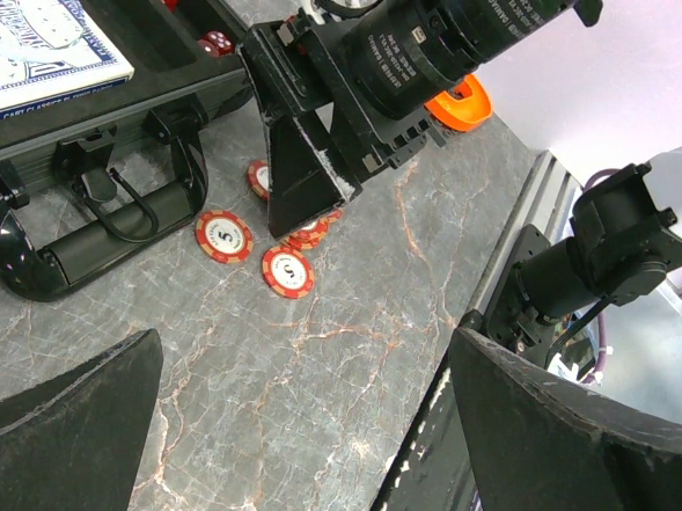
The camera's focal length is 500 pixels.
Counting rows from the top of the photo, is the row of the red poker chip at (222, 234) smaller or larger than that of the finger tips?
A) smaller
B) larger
A)
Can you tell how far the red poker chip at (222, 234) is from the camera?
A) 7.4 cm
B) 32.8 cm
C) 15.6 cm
B)
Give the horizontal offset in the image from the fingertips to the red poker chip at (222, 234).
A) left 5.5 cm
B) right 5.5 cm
A)
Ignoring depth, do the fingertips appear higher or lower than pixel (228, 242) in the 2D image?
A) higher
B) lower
B)
